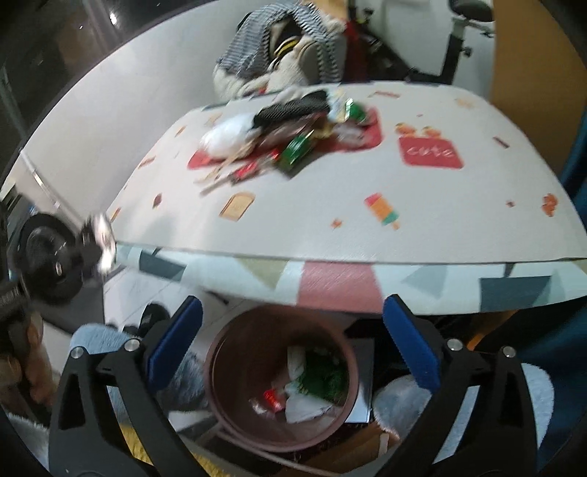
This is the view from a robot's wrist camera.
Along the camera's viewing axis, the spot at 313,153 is 33 centimeters out.
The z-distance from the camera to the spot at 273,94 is 55 centimeters.
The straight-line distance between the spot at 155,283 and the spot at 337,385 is 91 centimeters.
